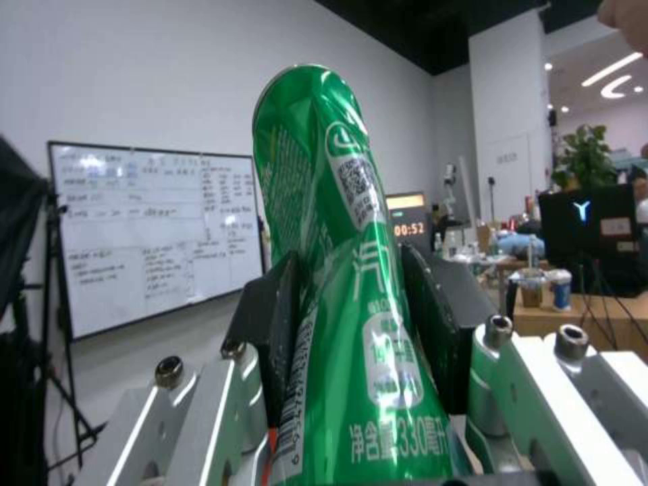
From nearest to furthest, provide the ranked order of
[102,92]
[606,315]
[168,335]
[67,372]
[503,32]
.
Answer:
[606,315] → [67,372] → [102,92] → [168,335] → [503,32]

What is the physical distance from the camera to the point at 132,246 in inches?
83.23

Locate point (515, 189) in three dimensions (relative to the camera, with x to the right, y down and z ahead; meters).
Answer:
(2.877, -0.641, 4.837)

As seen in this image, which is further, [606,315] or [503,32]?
[503,32]

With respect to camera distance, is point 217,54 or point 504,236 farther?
point 217,54

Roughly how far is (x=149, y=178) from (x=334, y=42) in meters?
2.649

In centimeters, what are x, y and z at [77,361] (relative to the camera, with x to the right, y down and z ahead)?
(-150.3, 53.0, 201.1)

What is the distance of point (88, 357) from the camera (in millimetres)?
2055

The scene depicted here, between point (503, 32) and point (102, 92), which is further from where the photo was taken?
point (503, 32)

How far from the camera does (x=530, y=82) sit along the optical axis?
460.5cm

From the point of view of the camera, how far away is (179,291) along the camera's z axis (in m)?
2.357

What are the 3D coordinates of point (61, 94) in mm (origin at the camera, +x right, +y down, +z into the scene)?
(-1543, -678, 1934)

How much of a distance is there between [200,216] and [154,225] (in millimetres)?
345

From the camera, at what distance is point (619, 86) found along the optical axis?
15.876ft

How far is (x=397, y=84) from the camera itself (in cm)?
513.3

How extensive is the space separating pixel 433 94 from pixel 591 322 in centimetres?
539.8

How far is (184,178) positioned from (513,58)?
475.5 centimetres

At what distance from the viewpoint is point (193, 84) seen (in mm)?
2568

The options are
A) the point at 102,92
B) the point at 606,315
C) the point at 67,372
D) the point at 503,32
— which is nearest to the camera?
the point at 606,315

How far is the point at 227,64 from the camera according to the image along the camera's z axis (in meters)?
2.804

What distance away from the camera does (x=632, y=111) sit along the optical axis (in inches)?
190.03

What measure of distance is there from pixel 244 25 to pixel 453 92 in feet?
13.582

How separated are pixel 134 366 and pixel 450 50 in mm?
5767
